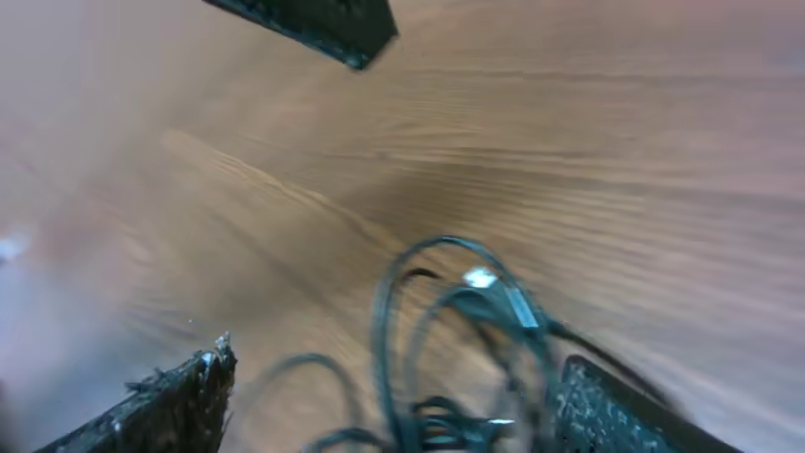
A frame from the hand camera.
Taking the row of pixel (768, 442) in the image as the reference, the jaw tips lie above it.
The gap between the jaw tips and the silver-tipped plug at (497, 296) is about 165 mm.
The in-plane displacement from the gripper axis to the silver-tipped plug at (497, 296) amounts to 58 mm to the right and 71 mm down.
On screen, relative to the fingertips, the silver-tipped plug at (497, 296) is higher.
